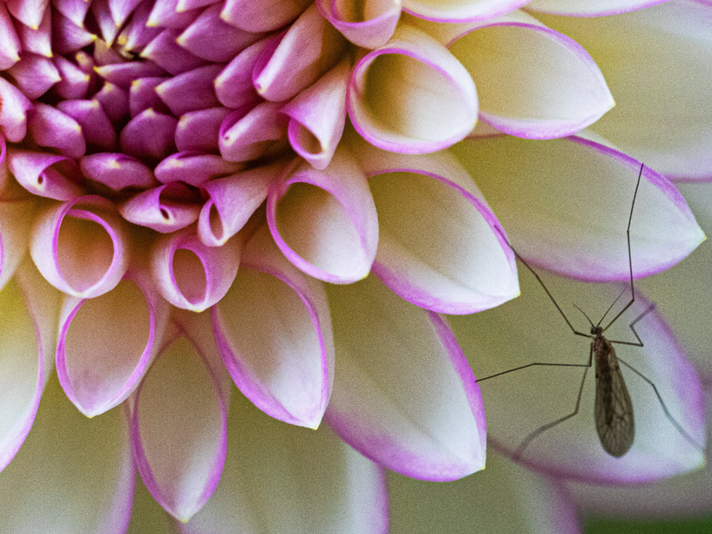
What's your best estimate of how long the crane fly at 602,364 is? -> about 0.02 m
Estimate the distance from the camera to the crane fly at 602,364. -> about 0.12 m
